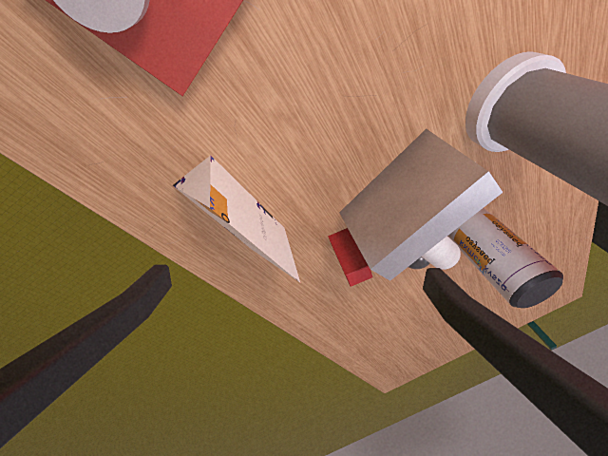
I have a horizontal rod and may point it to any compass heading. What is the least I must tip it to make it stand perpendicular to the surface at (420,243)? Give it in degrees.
90 deg

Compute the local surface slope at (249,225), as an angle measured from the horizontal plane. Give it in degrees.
90 deg

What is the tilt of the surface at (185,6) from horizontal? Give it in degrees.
0 deg

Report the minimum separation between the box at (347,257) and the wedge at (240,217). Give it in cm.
5.7 centimetres

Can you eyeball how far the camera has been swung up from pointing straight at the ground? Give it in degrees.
42 deg

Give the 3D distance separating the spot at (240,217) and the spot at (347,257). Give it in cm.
13.6 centimetres

